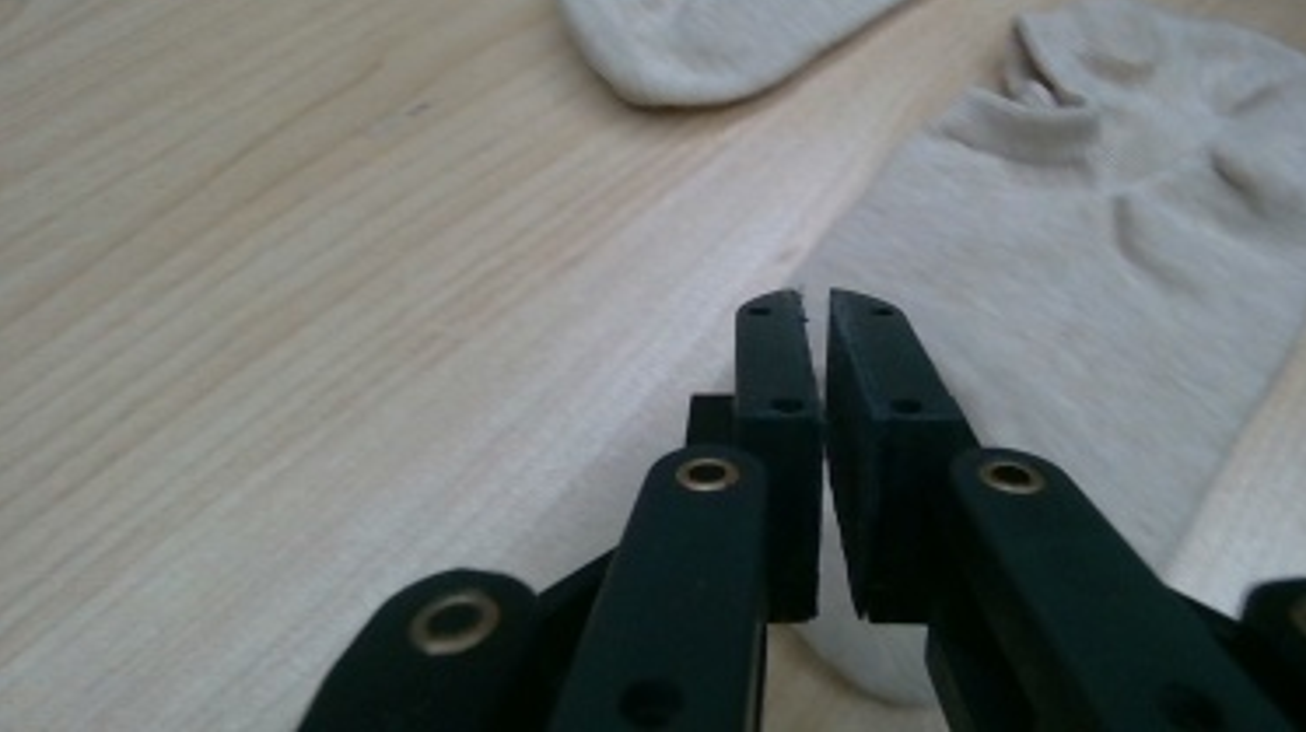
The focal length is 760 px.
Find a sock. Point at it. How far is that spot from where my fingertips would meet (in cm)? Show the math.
Where the fingertips would meet: at (807, 355), depth ≈ 11.2 cm
Sock: at (1090, 232), depth ≈ 15.5 cm
Ahead = object depth − fingertip depth = 15.5 − 11.2 = 4.3 cm
Right of the fingertips ≈ 6.2 cm
Down from the fingertips ≈ -2.3 cm
Total distance = √(ahead² + right² + down²) = √(4.3² + 6.2² + (-2.3)²) = 7.9 cm
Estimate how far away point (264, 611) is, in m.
0.120
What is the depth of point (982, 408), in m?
0.137
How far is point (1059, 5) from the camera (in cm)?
19.9
